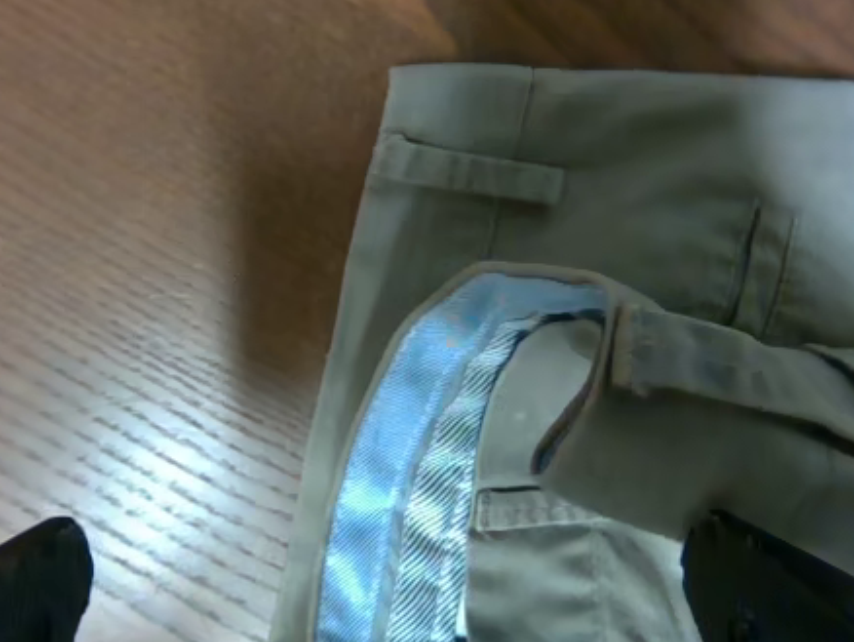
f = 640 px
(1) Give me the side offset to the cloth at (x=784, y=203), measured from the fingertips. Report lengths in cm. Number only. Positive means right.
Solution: +11.3
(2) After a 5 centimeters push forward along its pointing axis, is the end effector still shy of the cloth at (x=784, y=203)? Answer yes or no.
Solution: yes
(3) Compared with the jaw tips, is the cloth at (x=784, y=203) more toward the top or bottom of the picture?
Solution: top
